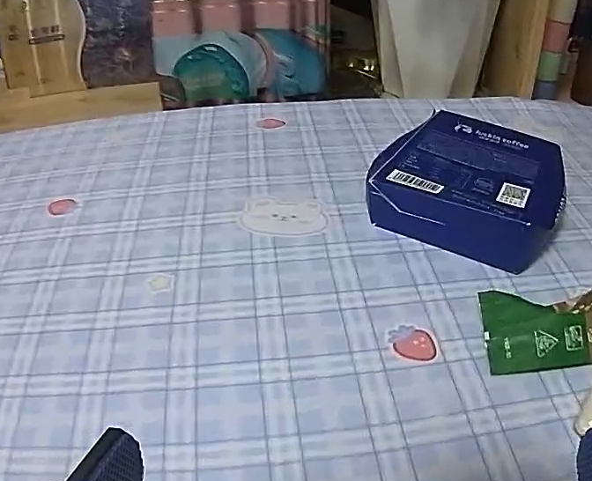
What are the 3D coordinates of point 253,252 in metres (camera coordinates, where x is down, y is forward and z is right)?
(0.008, 0.375, -0.030)

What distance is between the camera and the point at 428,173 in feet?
1.251

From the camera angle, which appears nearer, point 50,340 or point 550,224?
point 50,340

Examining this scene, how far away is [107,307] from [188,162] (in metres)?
0.190

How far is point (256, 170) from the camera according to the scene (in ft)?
1.533

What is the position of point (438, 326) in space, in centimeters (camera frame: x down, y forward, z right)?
(5.1, 31.5, 8.5)

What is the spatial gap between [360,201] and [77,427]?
0.885 feet

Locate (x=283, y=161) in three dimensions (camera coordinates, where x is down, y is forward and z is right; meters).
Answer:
(-0.070, 0.480, -0.012)

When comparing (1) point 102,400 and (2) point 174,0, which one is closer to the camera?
(1) point 102,400

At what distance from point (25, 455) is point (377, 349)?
205 millimetres

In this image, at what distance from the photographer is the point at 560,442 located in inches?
9.52

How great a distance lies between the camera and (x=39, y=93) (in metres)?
0.744

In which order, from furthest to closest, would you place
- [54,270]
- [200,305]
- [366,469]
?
[54,270], [200,305], [366,469]

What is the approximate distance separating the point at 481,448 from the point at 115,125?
483 mm

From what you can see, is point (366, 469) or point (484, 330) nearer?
point (366, 469)

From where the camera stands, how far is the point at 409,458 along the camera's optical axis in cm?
24.2

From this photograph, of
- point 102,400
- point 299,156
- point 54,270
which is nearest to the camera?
point 102,400

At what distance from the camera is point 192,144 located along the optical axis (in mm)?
515

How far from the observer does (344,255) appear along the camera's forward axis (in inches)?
14.64

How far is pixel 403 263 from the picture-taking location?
1.190 feet

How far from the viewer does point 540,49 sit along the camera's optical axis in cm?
57.0

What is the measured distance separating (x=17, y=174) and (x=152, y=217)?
185mm

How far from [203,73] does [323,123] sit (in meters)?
0.159
